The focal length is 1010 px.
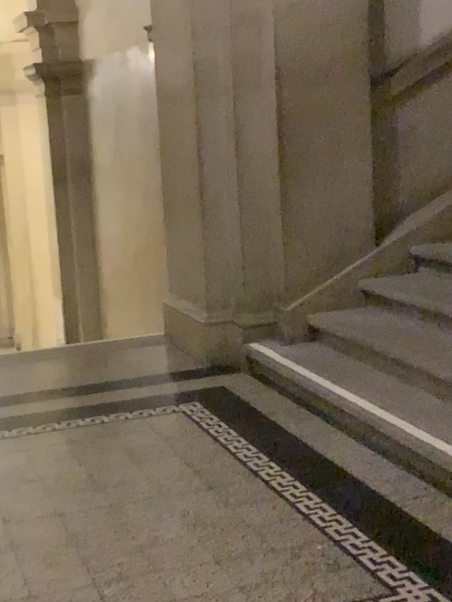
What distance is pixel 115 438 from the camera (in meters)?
4.50

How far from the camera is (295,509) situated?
366 cm

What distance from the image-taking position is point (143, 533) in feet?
11.5

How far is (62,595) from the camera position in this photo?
3.07m

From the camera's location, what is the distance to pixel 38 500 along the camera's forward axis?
3.82m

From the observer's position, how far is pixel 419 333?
16.1 feet

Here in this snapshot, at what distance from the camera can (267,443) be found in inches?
173
